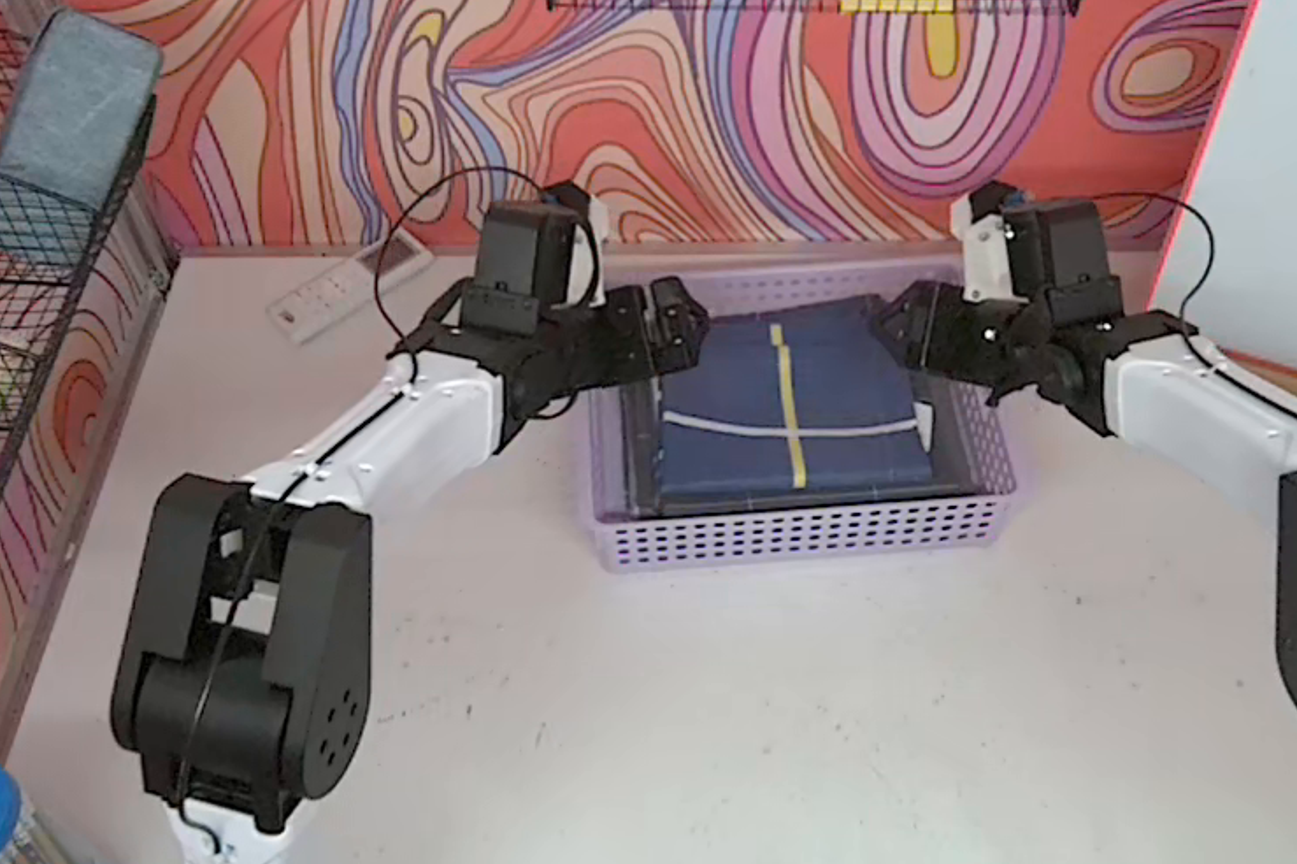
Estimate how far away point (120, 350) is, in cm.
121.2
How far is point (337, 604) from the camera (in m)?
0.53
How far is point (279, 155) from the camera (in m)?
1.18
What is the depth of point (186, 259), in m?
1.25
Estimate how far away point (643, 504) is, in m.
1.00
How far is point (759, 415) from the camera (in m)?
1.03
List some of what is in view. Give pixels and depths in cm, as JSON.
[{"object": "white remote control", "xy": [316, 306], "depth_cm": 116.3}, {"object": "grey blue sponge block", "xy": [85, 93], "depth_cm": 82.2}]
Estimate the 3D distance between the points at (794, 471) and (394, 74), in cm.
49.4
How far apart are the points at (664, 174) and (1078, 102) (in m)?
0.38
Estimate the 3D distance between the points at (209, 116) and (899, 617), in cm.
74.0
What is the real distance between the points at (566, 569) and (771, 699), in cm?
18.9
